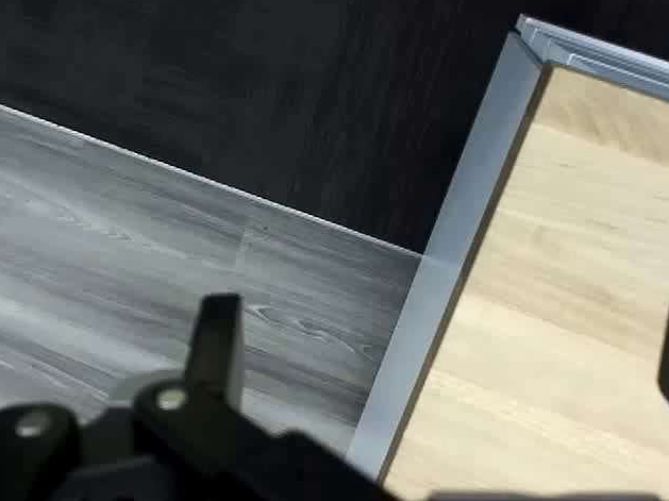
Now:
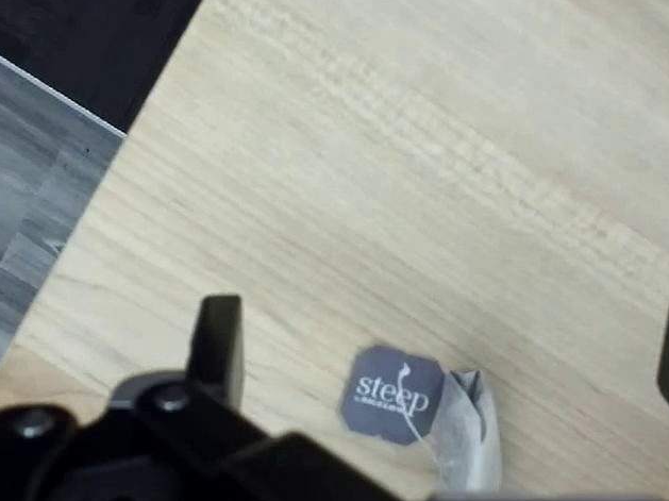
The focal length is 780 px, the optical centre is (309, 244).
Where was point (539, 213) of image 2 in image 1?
[649, 466]
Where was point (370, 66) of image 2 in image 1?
[531, 405]
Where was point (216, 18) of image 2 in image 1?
[437, 393]
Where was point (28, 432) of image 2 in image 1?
on the gripper
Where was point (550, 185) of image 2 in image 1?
[652, 451]
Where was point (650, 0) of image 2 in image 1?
out of view
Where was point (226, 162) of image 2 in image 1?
[457, 462]
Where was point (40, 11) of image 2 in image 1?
[203, 125]
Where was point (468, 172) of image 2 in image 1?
[601, 451]
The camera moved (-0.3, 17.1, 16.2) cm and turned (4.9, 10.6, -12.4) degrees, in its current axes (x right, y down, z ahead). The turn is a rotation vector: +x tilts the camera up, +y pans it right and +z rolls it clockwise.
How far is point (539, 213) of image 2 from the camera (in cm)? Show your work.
In image 1: (649, 466)
Lens distortion: small
With the camera's turn undone = (649, 466) rotated by (-4.9, -10.6, 12.4) degrees = (437, 577)
Parallax in y = 577 - 213 = 364 px
Pixels from centre = 577 - 244 = 333 px
Depth = (focal length × move down - pixels from centre × move ahead) / parallax = (780 × 17.1 - 333 × 16.2) / 364 = (13338 - 5394.6) / 364 = 7943.4 / 364 = 21.8 cm
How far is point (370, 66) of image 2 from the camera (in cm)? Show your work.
In image 1: (531, 405)
Lens distortion: small
With the camera's turn undone = (531, 405) rotated by (-4.9, -10.6, 12.4) degrees = (339, 498)
Parallax in y = 498 - 66 = 432 px
Pixels from centre = 498 - 244 = 254 px
Depth = (focal length × move down - pixels from centre × move ahead) / parallax = (780 × 17.1 - 254 × 16.2) / 432 = (13338 - 4114.8) / 432 = 9223.2 / 432 = 21.4 cm
